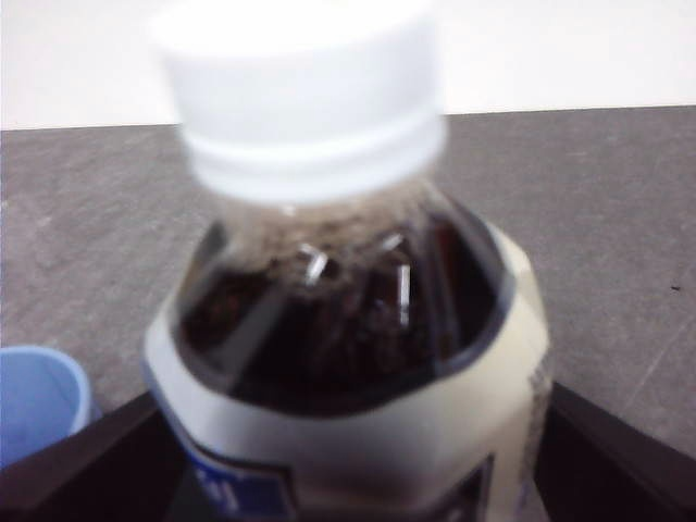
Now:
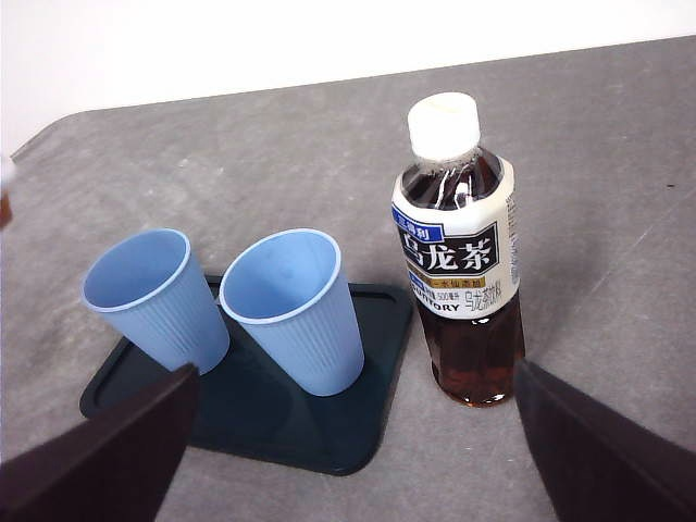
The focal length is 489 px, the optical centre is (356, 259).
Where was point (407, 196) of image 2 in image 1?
[178, 336]
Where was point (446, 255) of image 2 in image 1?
out of view
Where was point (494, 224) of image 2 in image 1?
[483, 467]
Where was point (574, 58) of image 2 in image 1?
[523, 120]
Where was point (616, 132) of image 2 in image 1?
[586, 209]
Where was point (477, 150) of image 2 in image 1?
[432, 191]
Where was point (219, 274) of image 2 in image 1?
out of view
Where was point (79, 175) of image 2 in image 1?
out of view
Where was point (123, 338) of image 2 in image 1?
out of view
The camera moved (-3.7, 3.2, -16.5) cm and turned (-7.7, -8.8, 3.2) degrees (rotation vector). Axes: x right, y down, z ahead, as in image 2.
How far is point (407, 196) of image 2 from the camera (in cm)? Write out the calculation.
Same point in image 1: (178, 336)
Lens distortion: small
With the camera's turn undone = (178, 336) rotated by (7.7, 8.8, -3.2) degrees = (263, 275)
Parallax in x = 263 − 407 = -144 px
Pixels from centre = 263 − 356 = -93 px
Depth = (focal length × move right − pixels from centre × move ahead) ÷ parallax = (489 × (-3.7) − (-93) × (-16.5)) ÷ (-144) = (-1809.3 − 1534.5) ÷ (-144) = -3343.8 ÷ (-144) = 23.2 cm
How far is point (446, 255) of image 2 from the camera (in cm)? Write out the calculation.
Same point in image 1: out of view, so can't triangulate
Depth ≈ 23.5 cm
